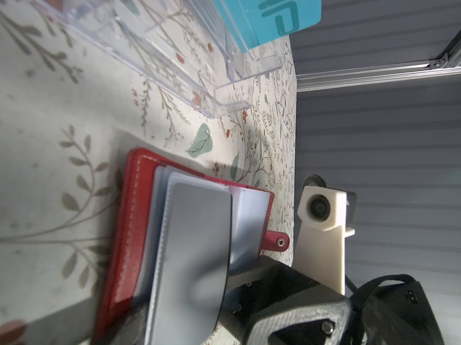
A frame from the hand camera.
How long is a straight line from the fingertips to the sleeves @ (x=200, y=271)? roughly 39 mm
